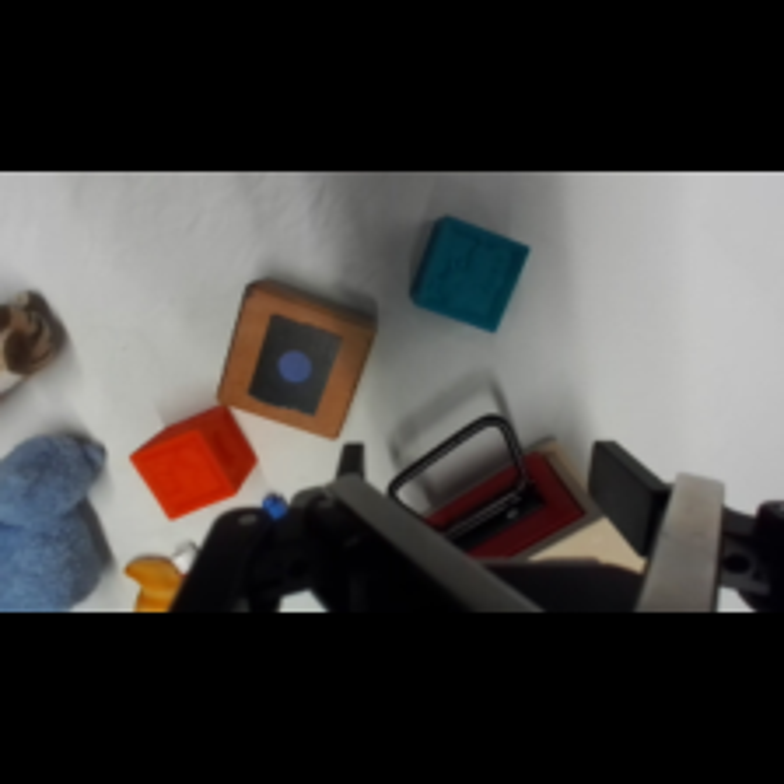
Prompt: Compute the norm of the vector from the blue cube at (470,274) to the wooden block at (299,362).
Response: Looks like 12.3 cm.

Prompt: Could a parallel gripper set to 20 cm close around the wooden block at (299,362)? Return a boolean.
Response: True

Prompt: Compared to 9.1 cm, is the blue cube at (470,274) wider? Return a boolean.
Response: False

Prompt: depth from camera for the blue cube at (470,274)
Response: Somewhere near 25.7 cm.

